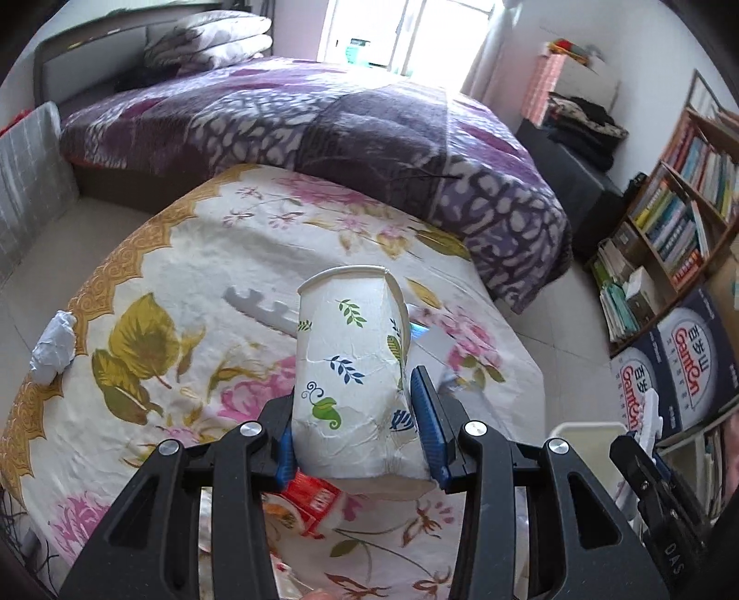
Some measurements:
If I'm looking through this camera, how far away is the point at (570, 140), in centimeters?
110.5
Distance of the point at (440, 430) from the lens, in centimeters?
7.6
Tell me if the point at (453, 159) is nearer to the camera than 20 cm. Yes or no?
no
